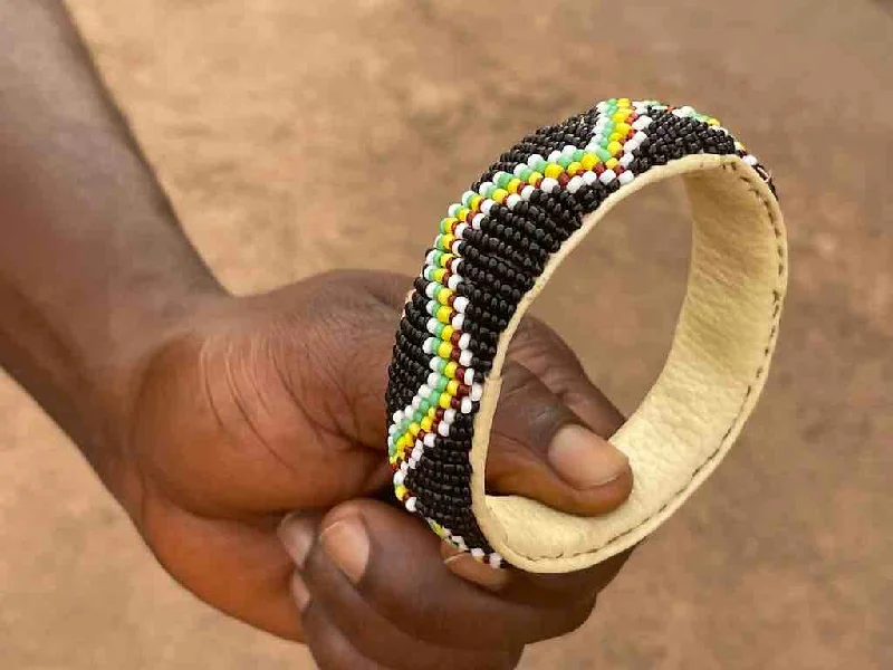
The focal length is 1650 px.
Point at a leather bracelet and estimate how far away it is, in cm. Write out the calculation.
Location: (514, 276)
Opposite edges: (447, 541), (718, 122)
Size in pixels = sqrt((718 - 447)^2 + (541 - 122)^2) = 499 px
Physical size: about 7.5 cm
Depth = focal length * physical size / size in pixels = 1650 * 7.5 / 499 = 24.8 cm
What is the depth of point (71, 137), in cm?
34.8
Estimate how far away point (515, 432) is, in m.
0.272
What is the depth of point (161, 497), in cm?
33.6
